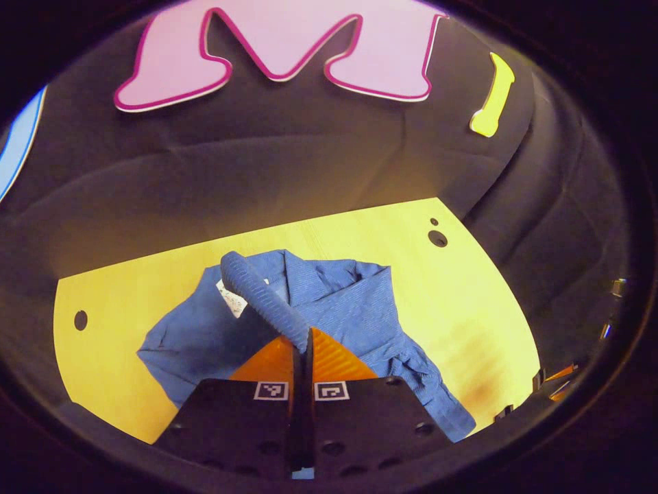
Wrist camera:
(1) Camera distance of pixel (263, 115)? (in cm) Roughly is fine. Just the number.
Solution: 18
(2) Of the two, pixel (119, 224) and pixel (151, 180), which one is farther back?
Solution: pixel (119, 224)
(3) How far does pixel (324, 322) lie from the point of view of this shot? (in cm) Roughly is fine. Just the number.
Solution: 32
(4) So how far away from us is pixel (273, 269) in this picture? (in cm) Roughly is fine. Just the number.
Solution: 37
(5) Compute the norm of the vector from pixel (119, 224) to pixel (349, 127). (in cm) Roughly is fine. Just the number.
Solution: 37
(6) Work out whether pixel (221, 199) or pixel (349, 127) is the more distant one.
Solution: pixel (221, 199)
